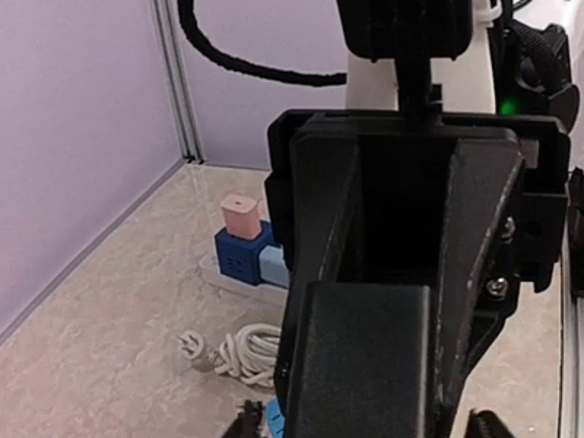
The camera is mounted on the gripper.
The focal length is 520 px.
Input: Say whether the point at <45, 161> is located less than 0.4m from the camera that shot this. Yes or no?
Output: No.
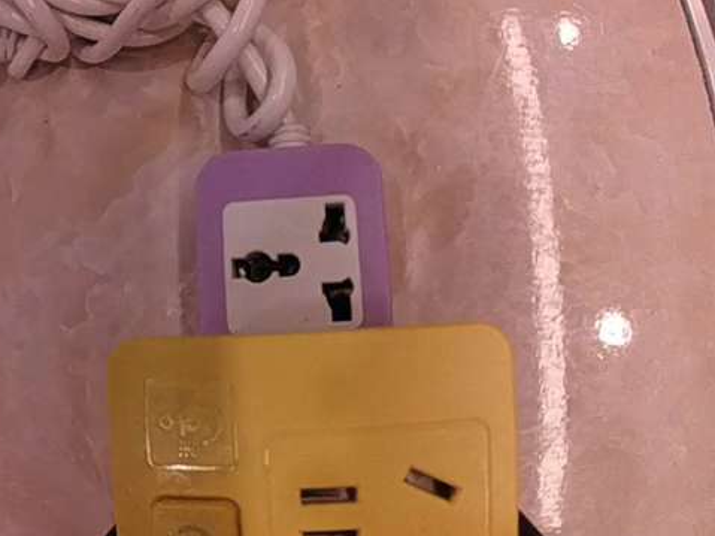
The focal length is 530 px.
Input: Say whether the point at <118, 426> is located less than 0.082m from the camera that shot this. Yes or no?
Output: Yes.
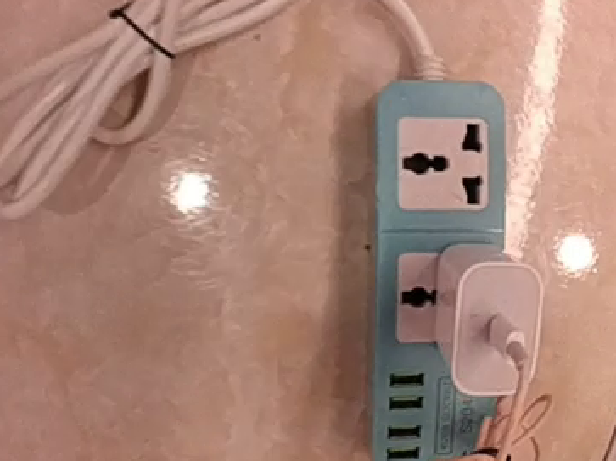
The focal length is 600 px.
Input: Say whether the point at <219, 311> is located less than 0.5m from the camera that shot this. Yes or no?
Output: Yes.
